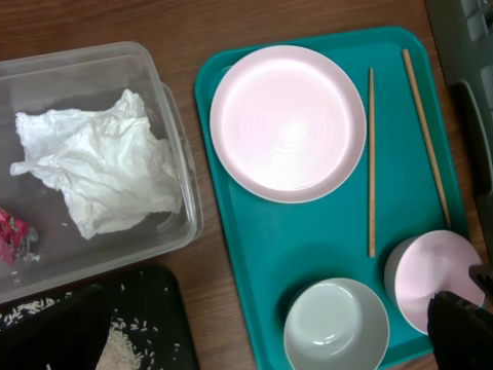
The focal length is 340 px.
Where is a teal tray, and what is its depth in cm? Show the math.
Location: (296, 243)
Edges: (223, 227), (455, 175)
Apparent span = √((455 − 223)² + (227 − 175)²) = 238 px
Actual span ≈ 30.8 cm
Depth = focal length × actual span / apparent span = 340 × 30.8 / 238 = 44.0 cm
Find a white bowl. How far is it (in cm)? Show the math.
Location: (337, 320)
Edges: (286, 324), (388, 324)
Apparent span = 388 − 286 = 102 px
Actual span ≈ 11.5 cm
Depth = focal length × actual span / apparent span = 340 × 11.5 / 102 = 38.3 cm
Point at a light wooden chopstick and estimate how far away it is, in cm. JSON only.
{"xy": [406, 51], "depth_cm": 44.1}
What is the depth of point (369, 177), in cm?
42.5
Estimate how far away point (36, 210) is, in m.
0.36
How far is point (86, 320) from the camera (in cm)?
8.3
